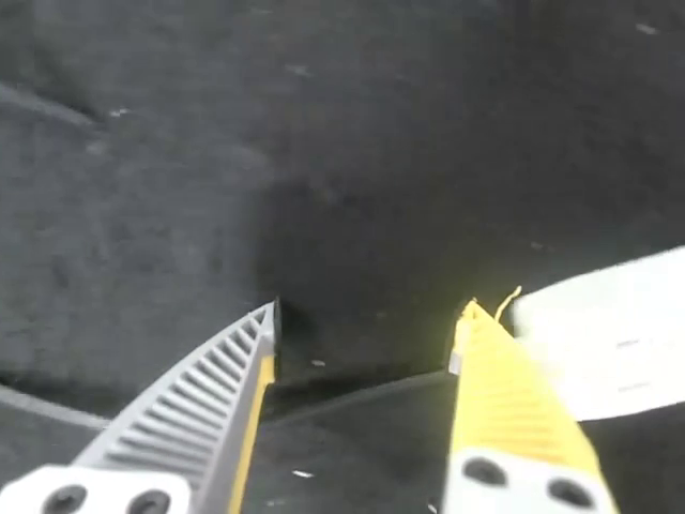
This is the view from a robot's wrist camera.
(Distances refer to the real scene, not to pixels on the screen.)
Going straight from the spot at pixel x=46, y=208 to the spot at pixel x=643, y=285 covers 14.4 cm.
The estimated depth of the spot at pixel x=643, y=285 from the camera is 11.8 cm.
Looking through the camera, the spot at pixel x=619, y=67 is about 11.6 cm away.
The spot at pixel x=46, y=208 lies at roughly 11.5 cm from the camera.
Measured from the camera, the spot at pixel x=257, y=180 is 11.7 cm away.
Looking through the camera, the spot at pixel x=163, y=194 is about 11.6 cm away.
